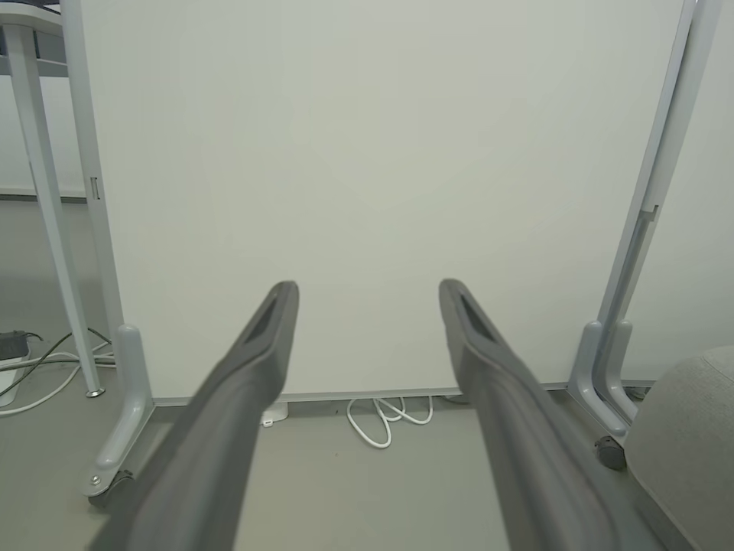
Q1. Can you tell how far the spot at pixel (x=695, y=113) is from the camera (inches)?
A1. approximately 25.8 inches

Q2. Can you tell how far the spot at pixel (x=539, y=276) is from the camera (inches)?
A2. approximately 29.6 inches

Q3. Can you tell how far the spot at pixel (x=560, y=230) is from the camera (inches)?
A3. approximately 28.3 inches

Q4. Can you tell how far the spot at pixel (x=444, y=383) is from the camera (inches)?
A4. approximately 32.4 inches

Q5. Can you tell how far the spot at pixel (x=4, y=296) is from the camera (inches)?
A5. approximately 52.2 inches

